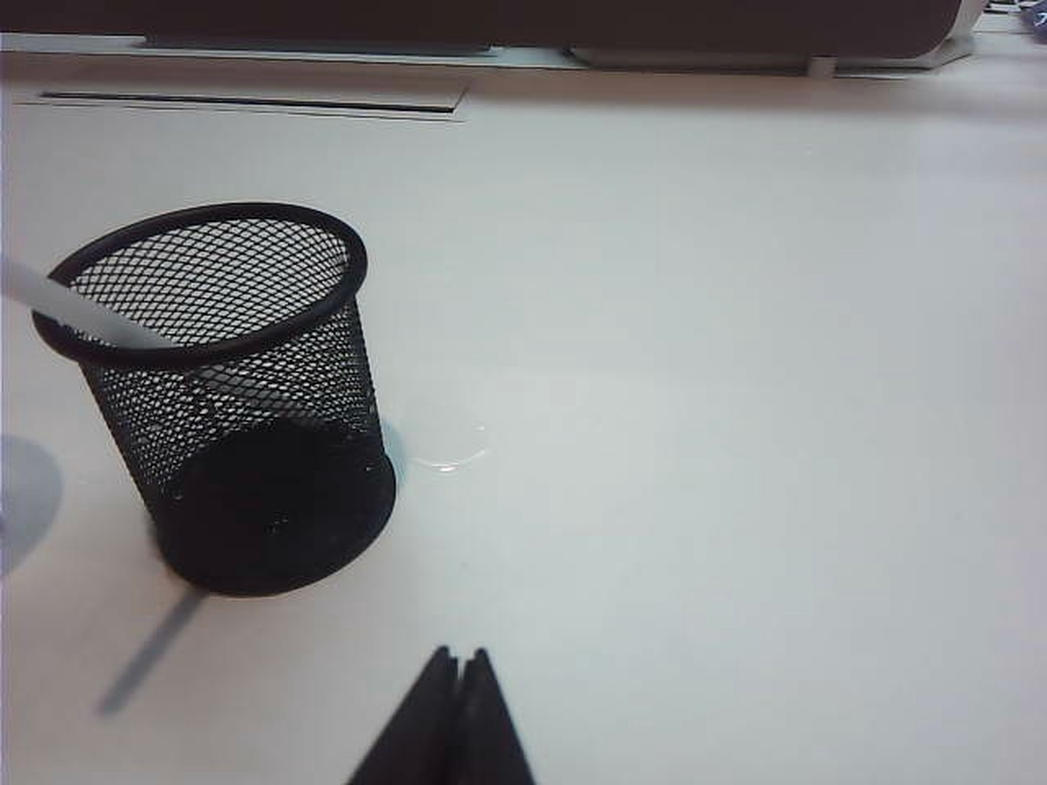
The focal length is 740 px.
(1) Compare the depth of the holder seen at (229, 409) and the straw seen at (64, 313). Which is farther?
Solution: The holder is the more distant one.
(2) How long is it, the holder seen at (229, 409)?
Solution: Looks like 13.0 centimeters.
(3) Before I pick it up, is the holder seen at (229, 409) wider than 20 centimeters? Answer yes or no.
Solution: no
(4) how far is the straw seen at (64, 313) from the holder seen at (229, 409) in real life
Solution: ~5.0 centimeters
